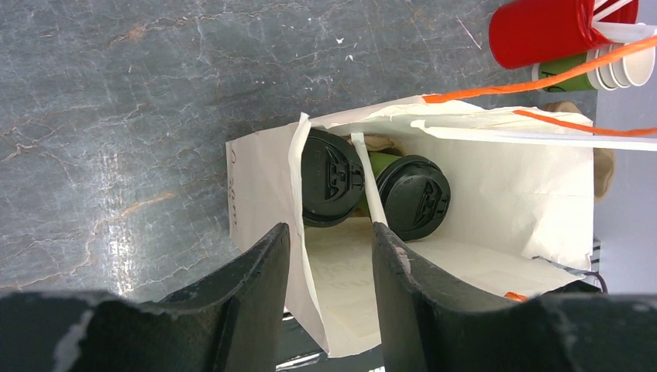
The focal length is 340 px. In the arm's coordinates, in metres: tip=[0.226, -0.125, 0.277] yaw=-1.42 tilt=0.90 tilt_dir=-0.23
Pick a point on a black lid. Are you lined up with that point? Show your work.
Black lid: pixel (331, 166)
Spot straight below the gripper: (233, 189)
Gap right in the image ≈ 0.065 m
Gap up in the image ≈ 0.027 m
Image right, in the arm's axes = (cos(yaw), sin(yaw)) = (cos(-1.42), sin(-1.42)) = (0.150, -0.989)
Image up, in the arm's axes = (-sin(yaw), cos(yaw)) = (0.989, 0.150)
Move = gap right × image right + gap up × image up = 0.065 × (0.150, -0.989) + 0.027 × (0.989, 0.150) = (0.036, -0.060) m
New position = tip + move = (0.226, -0.125) + (0.036, -0.060) = (0.262, -0.185) m
Distance to move = √(0.036² + (-0.060)²) = 0.070 m
Lined up (within 0.02 m)? 0.070 ≥ 0.02, so no
